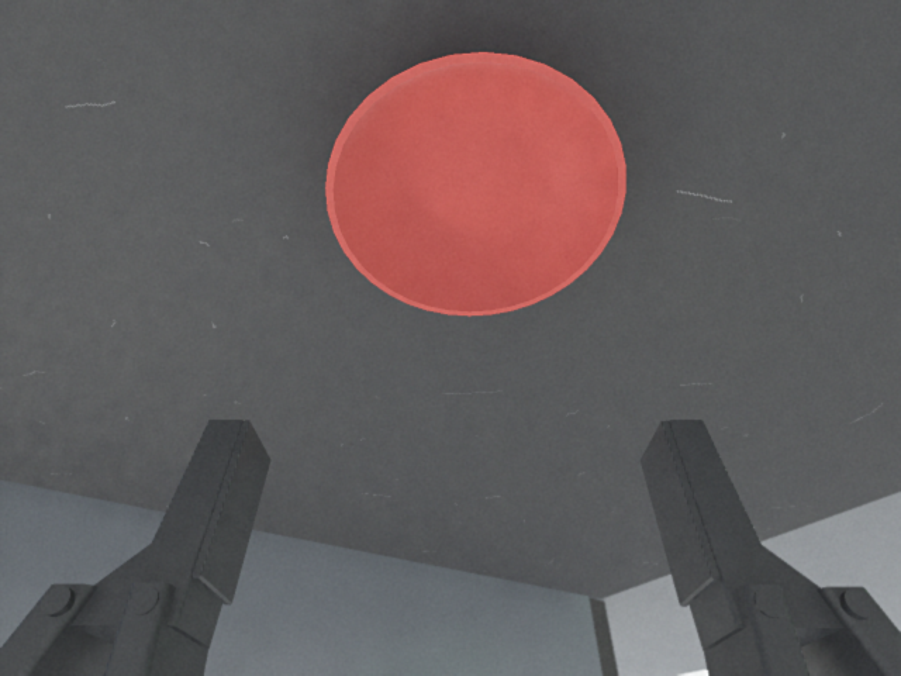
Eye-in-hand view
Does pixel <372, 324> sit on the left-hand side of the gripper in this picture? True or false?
True

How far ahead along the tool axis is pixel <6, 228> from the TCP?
It's 0.149 metres.

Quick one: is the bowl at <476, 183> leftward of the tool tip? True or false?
False

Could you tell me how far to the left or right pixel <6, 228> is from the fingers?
Around 0.226 metres left.

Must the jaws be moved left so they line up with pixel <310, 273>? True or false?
True

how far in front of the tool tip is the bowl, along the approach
0.148 metres more.

